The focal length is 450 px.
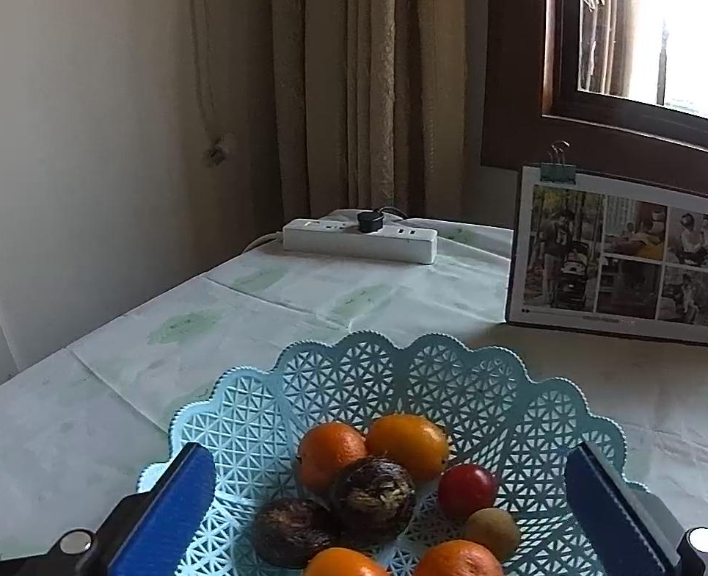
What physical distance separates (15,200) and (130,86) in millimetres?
256

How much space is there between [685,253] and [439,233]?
31.7 cm

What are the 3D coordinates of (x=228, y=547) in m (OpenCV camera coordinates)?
(-0.059, 0.116, 0.175)

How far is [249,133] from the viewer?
0.840 metres

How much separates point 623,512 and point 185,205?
0.812 meters

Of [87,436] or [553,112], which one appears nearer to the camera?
[87,436]

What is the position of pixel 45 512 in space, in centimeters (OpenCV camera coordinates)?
(-18.7, 12.7, 19.7)

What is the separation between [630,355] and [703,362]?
0.080 meters

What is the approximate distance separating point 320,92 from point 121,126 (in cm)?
36.7

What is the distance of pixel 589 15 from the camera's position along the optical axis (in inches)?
29.46

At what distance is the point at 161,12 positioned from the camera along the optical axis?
61.2cm

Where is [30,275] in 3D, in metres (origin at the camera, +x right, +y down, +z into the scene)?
(-0.487, -0.030, 0.552)

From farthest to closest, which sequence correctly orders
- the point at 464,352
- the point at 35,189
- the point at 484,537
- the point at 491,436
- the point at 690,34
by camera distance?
the point at 690,34, the point at 35,189, the point at 464,352, the point at 491,436, the point at 484,537

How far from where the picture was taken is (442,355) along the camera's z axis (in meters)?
0.260

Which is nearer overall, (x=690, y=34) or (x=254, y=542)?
(x=254, y=542)

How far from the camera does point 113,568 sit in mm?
61

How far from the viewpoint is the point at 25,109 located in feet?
1.587

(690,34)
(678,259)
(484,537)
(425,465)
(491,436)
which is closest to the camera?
(484,537)

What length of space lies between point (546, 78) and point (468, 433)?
761mm

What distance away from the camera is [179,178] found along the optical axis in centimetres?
74.8

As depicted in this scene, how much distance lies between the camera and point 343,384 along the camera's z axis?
10.28 inches

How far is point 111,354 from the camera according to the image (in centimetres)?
35.0
